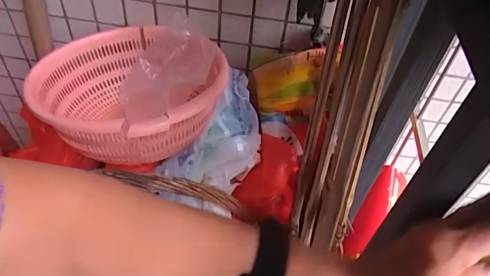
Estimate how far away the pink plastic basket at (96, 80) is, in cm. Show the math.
Endpoints: (23, 83), (227, 83)
Real size ≈ 28.3 cm
Apparent size = 227 - 23 = 204 px
Focal length ≈ 390 px
Depth = focal length * real size / apparent size = 390 * 28.3 / 204 = 54.1 cm
